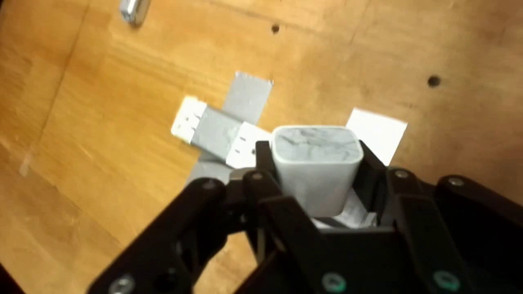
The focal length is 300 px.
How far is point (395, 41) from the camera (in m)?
0.270
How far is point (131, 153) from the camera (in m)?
0.383
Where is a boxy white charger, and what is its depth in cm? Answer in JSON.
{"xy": [317, 183], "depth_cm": 14.7}
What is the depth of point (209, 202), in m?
0.107
